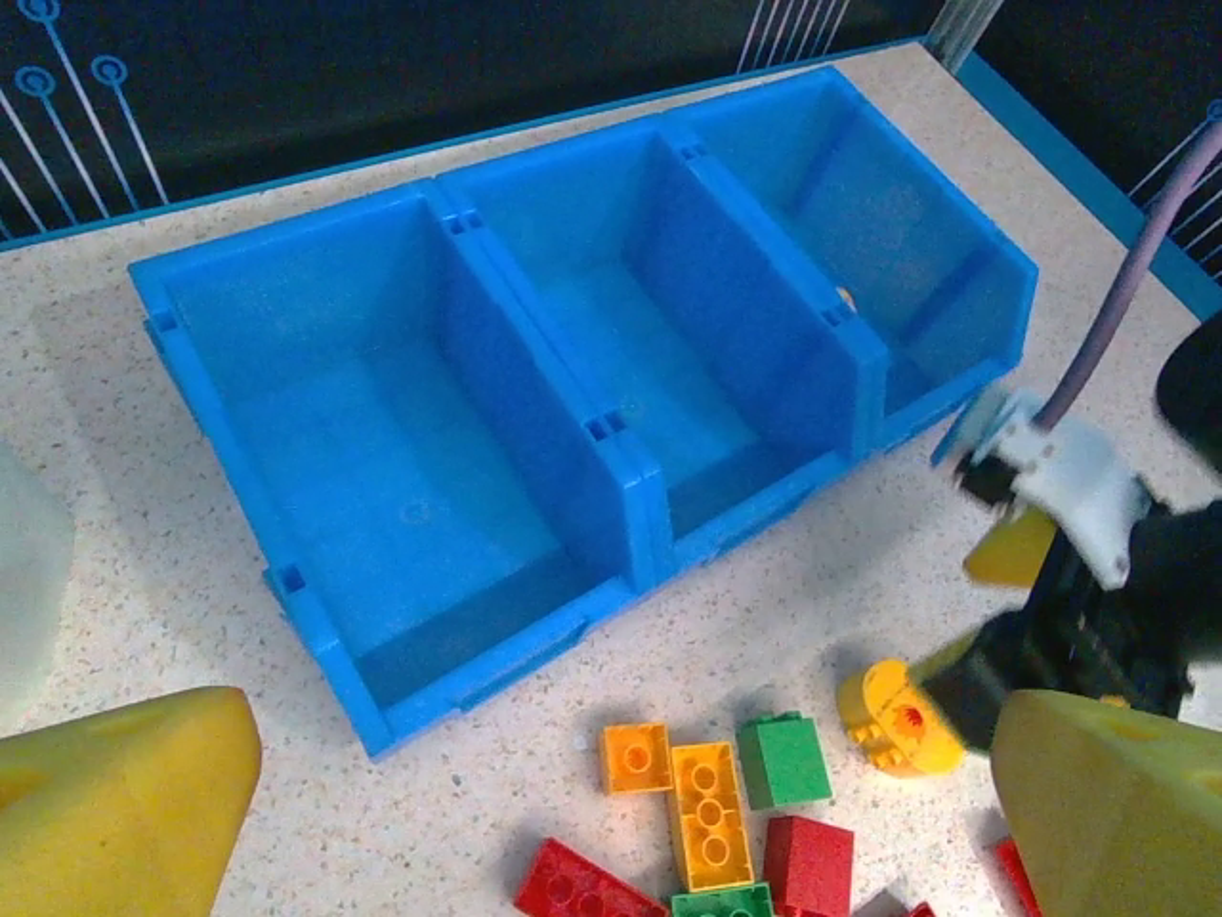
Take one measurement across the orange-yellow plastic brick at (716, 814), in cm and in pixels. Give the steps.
Physical span ≈ 3.6 cm
Opposite edges: (672, 821), (742, 811)
Apparent span = √((742 − 672)² + (821 − 811)²) = 71 px
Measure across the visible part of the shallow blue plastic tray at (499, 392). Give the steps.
Physical span ≈ 24.5 cm
Opposite edges: (514, 157), (717, 555)
Apparent span = √((717 − 514)² + (555 − 157)²) = 447 px
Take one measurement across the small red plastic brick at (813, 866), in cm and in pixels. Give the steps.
Physical span ≈ 4.0 cm
Opposite edges: (764, 866), (850, 866)
Apparent span = 850 − 764 = 86 px
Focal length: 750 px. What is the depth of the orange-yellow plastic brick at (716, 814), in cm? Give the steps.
Depth = focal length × physical span / apparent span = 750 × 3.6 / 71 = 38.0 cm
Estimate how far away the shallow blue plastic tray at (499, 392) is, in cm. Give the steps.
Depth = focal length × physical span / apparent span = 750 × 24.5 / 447 = 41.1 cm
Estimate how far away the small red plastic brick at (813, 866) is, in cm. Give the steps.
Depth = focal length × physical span / apparent span = 750 × 4.0 / 86 = 34.9 cm
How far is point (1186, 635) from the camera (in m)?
0.26
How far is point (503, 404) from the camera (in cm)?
41.3
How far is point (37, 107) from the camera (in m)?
0.42
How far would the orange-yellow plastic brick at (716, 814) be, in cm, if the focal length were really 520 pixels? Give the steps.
Depth = focal length × physical span / apparent span = 520 × 3.6 / 71 = 26.4 cm
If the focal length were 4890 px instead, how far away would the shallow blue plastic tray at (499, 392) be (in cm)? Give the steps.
Depth = focal length × physical span / apparent span = 4890 × 24.5 / 447 = 268.0 cm
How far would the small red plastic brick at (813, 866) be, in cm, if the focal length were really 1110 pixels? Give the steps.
Depth = focal length × physical span / apparent span = 1110 × 4.0 / 86 = 51.6 cm
